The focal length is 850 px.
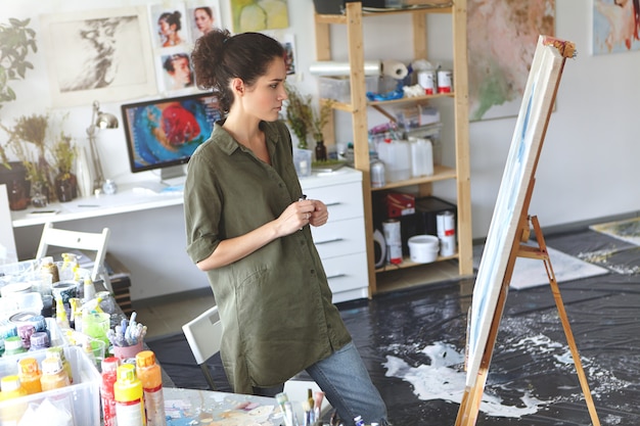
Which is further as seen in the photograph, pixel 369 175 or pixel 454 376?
pixel 369 175

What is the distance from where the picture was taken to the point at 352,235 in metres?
4.72

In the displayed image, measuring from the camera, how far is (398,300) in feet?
15.8

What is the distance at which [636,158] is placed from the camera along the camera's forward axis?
607 centimetres

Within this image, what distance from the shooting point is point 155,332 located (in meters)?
4.63

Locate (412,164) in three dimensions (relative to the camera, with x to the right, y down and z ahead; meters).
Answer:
(0.55, -0.28, 5.00)

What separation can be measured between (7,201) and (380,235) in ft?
6.82

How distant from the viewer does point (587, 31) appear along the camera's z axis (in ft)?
18.7

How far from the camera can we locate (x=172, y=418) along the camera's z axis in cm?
205

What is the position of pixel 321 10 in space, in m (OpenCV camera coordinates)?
(0.01, -1.17, 4.88)

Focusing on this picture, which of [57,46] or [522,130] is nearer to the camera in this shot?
[522,130]

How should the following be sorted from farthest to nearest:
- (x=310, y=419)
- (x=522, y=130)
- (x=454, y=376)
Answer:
(x=454, y=376) > (x=522, y=130) > (x=310, y=419)

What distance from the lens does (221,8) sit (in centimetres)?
484

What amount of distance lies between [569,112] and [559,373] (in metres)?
2.61

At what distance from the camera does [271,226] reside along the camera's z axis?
7.49 feet

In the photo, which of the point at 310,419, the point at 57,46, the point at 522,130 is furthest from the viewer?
the point at 57,46

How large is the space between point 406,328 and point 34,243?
2100mm

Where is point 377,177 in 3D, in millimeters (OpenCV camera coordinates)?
(331, -205, 4848)

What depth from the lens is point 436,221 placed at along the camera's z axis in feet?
16.7

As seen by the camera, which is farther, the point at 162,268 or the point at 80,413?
the point at 162,268

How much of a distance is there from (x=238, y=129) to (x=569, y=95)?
13.0ft

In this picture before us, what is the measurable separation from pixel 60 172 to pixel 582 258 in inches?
124

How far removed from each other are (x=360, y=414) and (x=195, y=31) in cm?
298
